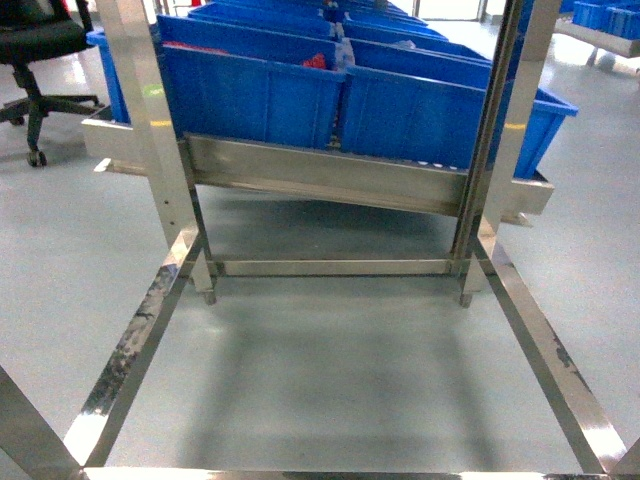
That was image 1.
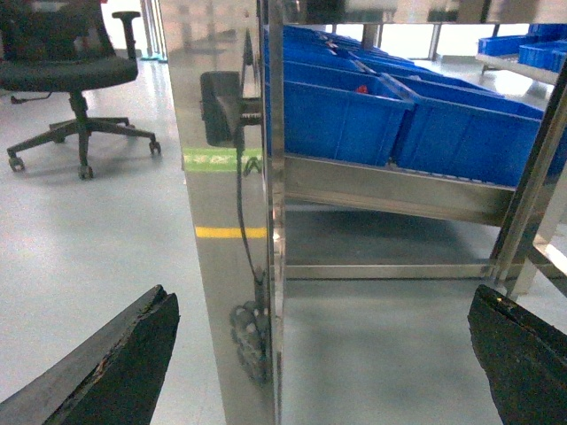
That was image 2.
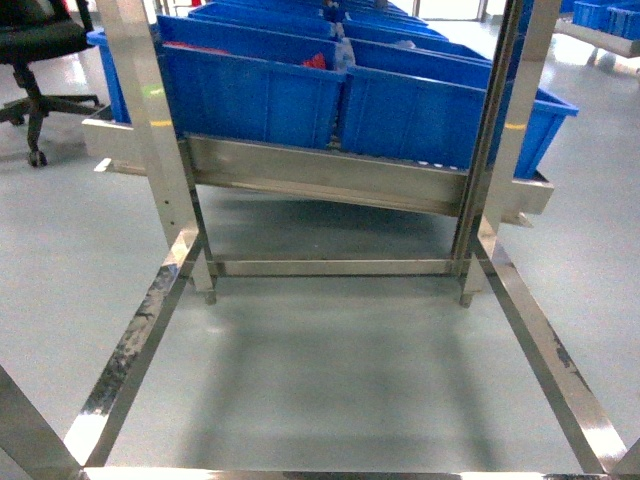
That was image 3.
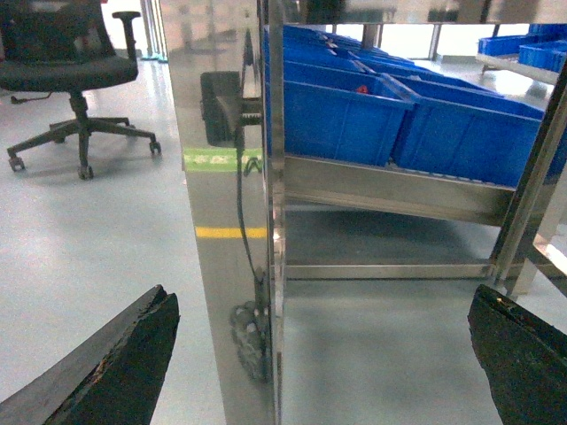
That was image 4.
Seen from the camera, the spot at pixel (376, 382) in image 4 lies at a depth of 696 mm.
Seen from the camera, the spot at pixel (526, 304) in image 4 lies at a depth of 899 mm.
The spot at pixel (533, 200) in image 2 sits 760 mm from the camera.
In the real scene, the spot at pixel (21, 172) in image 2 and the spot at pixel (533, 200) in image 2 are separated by 1907 mm, point to point.
